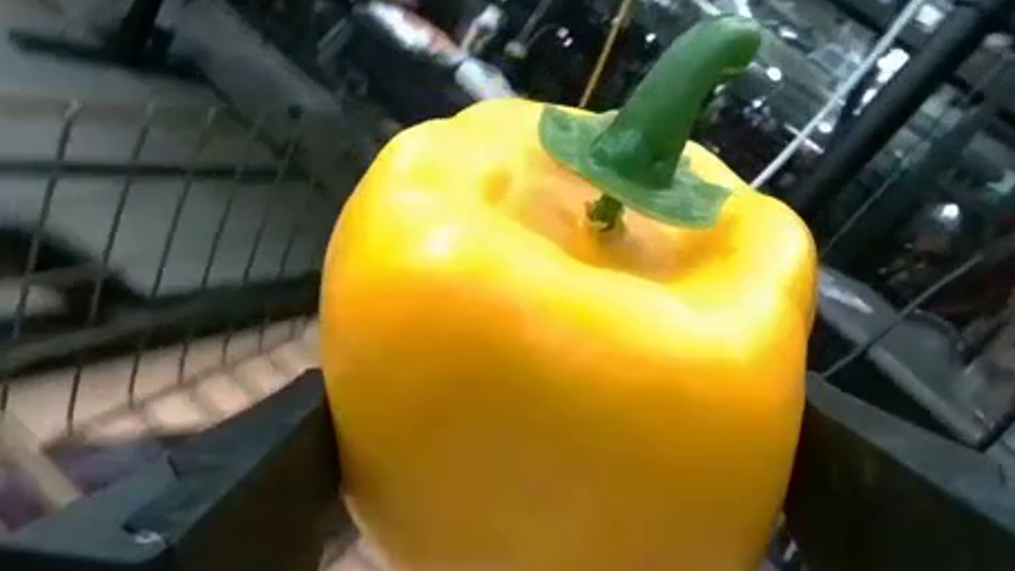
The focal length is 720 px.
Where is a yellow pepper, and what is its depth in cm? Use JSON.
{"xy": [569, 306], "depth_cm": 7.7}
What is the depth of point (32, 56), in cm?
215.1
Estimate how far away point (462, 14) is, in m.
1.845
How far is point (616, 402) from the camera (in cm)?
7.7
